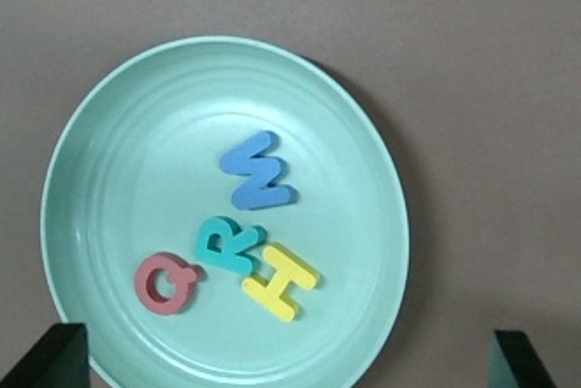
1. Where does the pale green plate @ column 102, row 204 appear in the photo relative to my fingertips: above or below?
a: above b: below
a
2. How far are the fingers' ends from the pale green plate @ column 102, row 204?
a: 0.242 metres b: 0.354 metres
a
